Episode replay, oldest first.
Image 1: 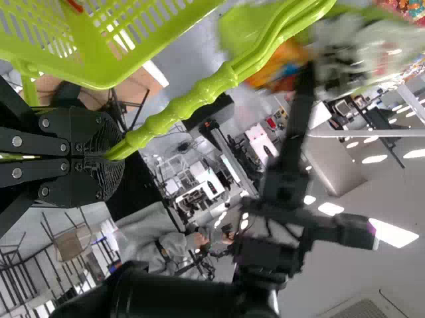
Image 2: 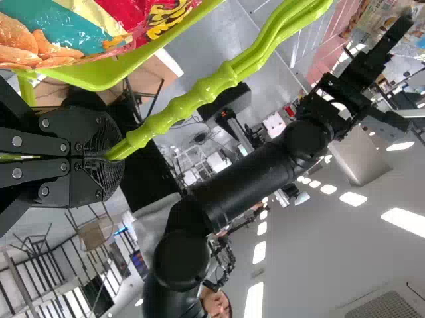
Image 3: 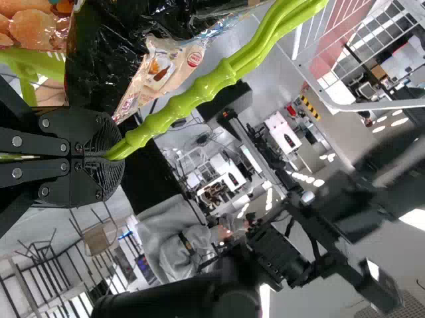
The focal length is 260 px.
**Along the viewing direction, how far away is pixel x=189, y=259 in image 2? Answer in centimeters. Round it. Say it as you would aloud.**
Thirty-five centimetres.

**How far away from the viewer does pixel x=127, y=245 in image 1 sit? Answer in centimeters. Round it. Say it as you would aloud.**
One hundred sixty-two centimetres.

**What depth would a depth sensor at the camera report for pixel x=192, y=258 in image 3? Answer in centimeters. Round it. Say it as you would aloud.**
One hundred forty-four centimetres.

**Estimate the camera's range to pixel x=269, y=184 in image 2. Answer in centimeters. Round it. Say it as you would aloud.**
Forty-one centimetres.

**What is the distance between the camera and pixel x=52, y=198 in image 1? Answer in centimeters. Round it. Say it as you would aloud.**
Sixteen centimetres.

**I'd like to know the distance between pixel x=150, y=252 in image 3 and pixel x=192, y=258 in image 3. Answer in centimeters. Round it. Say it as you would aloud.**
Twenty-five centimetres.

